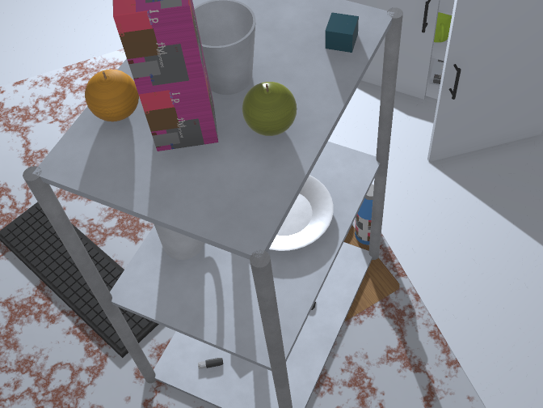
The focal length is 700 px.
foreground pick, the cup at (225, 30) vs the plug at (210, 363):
the cup
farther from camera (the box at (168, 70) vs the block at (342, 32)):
the block
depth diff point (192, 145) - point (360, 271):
-0.61 m
